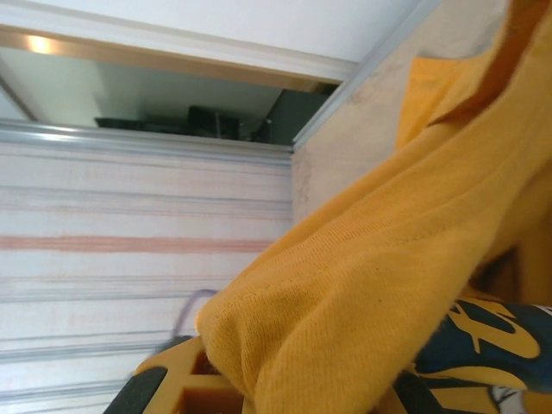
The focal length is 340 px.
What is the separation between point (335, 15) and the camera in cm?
54.8

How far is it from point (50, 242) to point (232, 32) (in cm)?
57.9

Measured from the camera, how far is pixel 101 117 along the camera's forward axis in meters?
3.82

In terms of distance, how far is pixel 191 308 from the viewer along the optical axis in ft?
2.58

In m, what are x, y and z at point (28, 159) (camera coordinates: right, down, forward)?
(-0.545, -0.102, 0.749)

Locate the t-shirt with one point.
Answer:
(345, 293)

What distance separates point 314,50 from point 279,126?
2985 mm

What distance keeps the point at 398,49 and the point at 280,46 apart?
0.24 m

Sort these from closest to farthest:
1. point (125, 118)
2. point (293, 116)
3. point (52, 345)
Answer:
point (52, 345)
point (293, 116)
point (125, 118)

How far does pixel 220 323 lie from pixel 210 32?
0.61 meters

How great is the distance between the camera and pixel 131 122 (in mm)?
3891

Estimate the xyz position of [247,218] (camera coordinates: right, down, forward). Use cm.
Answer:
(-6.6, 3.5, 86.9)

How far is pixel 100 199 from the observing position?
0.78m

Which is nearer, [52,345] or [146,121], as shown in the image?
[52,345]

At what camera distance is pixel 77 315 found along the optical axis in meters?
0.72

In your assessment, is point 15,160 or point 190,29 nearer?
point 190,29

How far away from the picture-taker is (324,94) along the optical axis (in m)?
0.77

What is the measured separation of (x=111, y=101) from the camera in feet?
11.59
